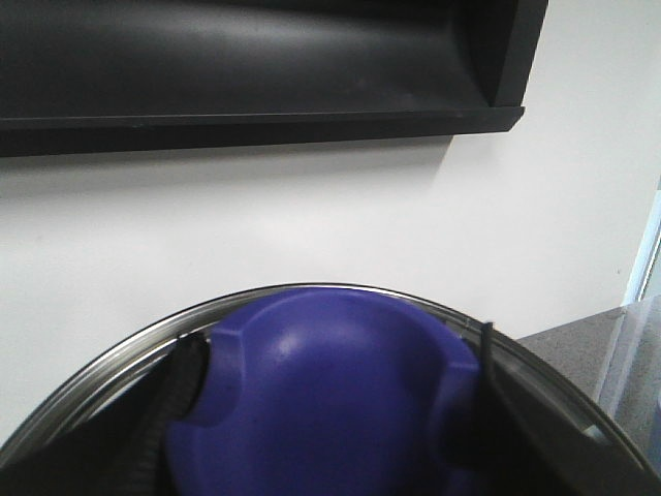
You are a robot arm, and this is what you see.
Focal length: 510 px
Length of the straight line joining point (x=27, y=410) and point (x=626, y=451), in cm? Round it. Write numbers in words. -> Forty centimetres
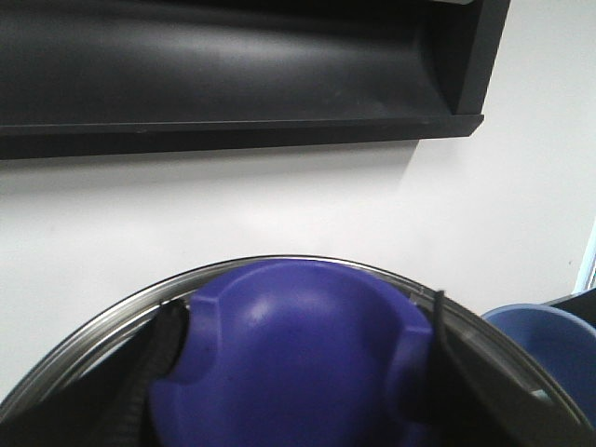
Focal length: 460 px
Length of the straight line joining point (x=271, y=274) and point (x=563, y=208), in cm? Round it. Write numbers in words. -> Sixty-seven centimetres
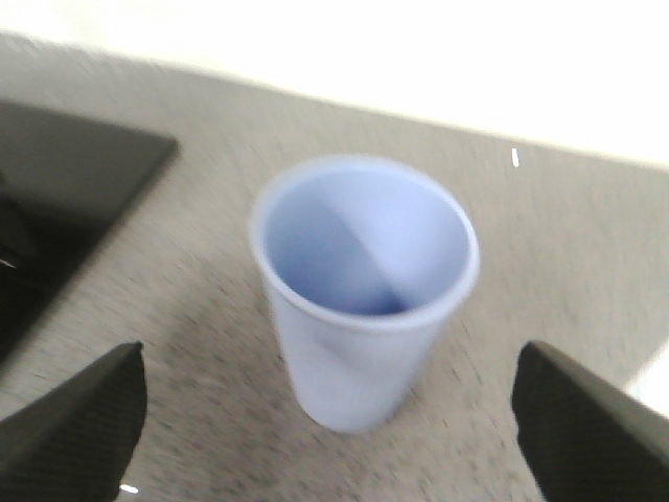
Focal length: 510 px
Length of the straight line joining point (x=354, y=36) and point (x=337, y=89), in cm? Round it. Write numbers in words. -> Five centimetres
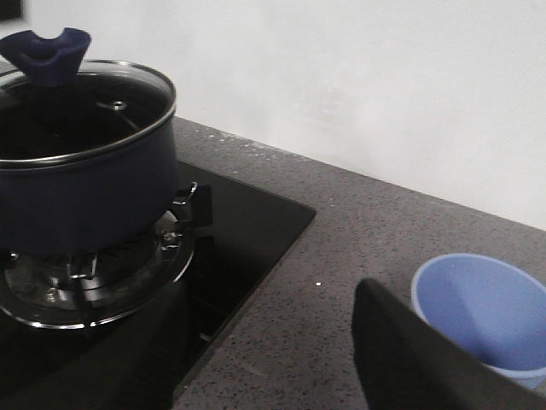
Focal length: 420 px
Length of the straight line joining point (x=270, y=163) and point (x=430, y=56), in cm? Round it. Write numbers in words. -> Twenty-two centimetres
